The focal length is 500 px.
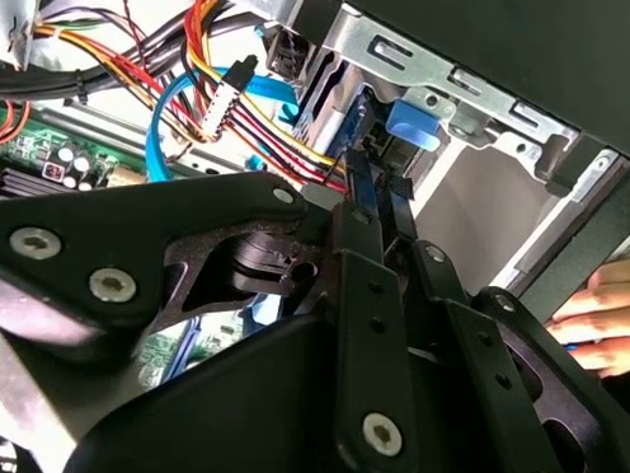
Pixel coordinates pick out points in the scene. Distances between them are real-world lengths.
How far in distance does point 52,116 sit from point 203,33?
13.6cm

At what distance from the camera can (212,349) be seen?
40.9 cm

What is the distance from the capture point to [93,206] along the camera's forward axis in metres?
0.082

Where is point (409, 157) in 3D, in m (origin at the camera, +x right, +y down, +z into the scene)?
(0.032, -0.027, 0.167)

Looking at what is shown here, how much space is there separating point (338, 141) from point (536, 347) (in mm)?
92

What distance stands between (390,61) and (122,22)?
185mm

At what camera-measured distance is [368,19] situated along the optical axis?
0.124 meters

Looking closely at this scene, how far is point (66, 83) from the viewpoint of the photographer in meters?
0.234

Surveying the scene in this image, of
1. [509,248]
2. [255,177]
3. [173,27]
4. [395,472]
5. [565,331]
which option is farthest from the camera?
[565,331]

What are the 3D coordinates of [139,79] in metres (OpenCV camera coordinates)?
(-0.077, -0.069, 0.222)

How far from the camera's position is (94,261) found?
0.073 meters

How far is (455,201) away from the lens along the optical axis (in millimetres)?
269

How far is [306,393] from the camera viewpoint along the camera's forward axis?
76mm

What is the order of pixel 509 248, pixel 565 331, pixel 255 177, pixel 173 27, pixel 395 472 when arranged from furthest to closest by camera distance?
pixel 565 331, pixel 173 27, pixel 509 248, pixel 255 177, pixel 395 472

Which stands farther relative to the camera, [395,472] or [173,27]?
[173,27]

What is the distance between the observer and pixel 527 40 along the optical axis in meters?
0.126

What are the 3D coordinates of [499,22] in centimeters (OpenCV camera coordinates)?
(4.7, -5.4, 12.3)

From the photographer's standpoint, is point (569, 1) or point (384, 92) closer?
point (569, 1)

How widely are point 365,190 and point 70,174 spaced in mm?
236

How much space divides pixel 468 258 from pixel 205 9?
0.157m

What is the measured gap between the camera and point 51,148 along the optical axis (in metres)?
0.300

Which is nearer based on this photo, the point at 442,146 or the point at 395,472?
the point at 395,472
